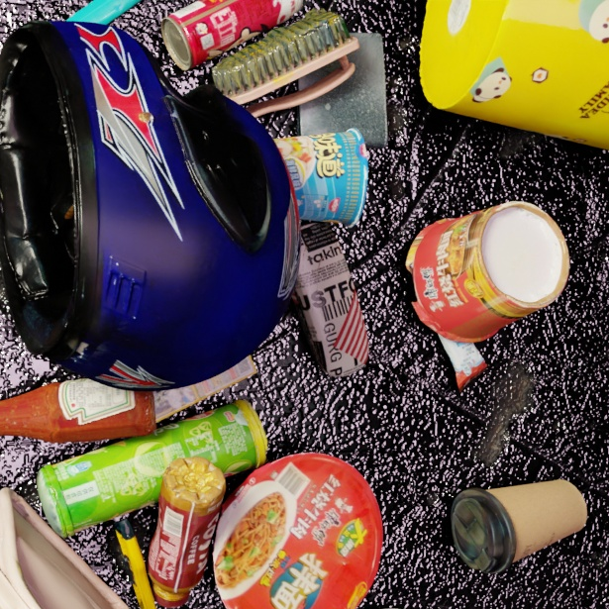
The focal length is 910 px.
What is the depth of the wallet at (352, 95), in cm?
93.7
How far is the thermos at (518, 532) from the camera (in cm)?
99.4
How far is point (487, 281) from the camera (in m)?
0.878
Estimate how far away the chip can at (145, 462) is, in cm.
88.3
